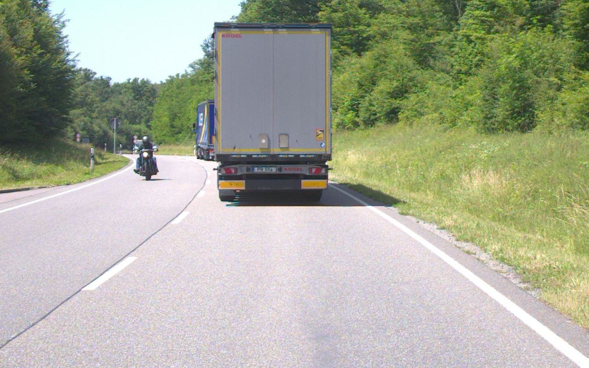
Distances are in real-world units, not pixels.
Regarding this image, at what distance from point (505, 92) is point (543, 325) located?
1943 inches

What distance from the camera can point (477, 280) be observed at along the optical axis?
1601 cm

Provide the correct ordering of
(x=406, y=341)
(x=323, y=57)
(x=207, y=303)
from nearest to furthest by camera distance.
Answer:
(x=406, y=341), (x=207, y=303), (x=323, y=57)

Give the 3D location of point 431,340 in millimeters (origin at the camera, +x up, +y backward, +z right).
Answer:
(-1166, -11290, 1030)

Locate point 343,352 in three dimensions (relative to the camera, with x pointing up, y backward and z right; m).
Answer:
(-1.19, -10.73, 0.35)

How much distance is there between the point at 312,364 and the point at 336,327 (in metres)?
2.06

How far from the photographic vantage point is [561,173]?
37515 millimetres

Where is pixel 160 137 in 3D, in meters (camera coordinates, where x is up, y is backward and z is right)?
(1.71, -55.48, -4.96)

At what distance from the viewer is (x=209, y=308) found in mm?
13452

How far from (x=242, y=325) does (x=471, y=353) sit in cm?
230

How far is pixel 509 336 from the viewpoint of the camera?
38.2ft

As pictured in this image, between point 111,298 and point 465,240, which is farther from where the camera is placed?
point 465,240

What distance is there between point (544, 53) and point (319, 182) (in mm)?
27371

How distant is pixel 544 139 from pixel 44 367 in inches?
1611

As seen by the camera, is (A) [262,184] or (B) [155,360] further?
(A) [262,184]

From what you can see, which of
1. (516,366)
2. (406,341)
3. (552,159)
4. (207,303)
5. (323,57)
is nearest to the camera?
(516,366)

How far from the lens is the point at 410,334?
1174 cm

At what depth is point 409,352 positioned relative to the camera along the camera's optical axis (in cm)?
1071

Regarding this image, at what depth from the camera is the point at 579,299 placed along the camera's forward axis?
13.7 metres

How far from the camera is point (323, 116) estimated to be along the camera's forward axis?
3182cm

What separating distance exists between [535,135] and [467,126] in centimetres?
1938

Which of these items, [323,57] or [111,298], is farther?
[323,57]

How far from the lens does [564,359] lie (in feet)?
34.0
